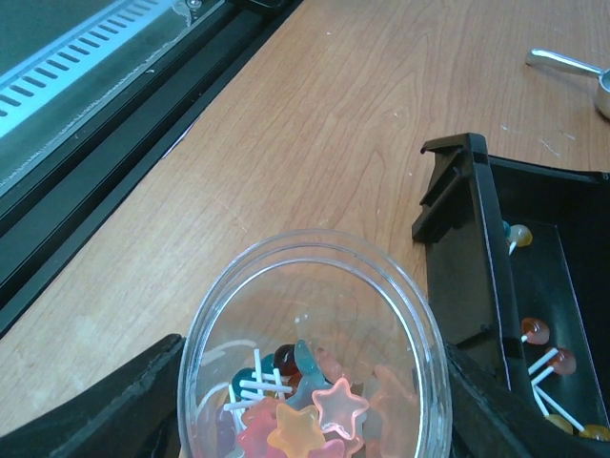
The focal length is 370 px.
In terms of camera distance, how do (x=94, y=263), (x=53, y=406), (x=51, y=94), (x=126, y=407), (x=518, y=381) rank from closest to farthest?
(x=126, y=407) < (x=518, y=381) < (x=53, y=406) < (x=94, y=263) < (x=51, y=94)

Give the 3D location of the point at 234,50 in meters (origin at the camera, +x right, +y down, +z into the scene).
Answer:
(-0.059, -0.149, 0.311)

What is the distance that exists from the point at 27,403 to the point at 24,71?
223mm

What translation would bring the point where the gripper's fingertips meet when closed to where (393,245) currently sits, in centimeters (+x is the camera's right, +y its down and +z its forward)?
(5.5, -2.3, 14.2)

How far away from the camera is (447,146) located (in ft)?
0.68

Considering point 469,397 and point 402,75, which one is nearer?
point 469,397

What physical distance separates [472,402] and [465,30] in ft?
1.36

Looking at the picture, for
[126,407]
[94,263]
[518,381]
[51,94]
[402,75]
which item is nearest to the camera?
[126,407]

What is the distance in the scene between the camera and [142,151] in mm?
247

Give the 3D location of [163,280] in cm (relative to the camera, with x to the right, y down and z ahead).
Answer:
(-7.8, 2.8, 20.4)

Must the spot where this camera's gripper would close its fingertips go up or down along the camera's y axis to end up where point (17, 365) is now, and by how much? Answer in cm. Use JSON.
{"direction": "down", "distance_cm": 3.0}

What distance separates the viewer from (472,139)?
182 mm

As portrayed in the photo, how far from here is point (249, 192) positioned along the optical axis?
9.46 inches

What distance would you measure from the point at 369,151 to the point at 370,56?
0.373 feet

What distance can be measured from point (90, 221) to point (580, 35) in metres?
0.53

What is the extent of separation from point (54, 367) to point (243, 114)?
0.635 ft

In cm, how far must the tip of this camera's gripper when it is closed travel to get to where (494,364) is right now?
7.7

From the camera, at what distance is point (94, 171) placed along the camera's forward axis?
0.23 m

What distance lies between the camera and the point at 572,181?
231mm

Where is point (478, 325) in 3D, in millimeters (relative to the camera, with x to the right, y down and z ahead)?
(69, 39, 147)

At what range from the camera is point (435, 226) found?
21.9 centimetres

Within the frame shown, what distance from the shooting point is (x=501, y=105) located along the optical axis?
0.33 meters

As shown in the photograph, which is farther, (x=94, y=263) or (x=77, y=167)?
(x=77, y=167)

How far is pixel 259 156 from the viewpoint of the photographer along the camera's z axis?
256 mm

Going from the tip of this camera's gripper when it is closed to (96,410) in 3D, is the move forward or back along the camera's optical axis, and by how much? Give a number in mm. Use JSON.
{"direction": "back", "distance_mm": 37}

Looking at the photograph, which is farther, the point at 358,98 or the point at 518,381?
the point at 358,98

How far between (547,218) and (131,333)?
0.897ft
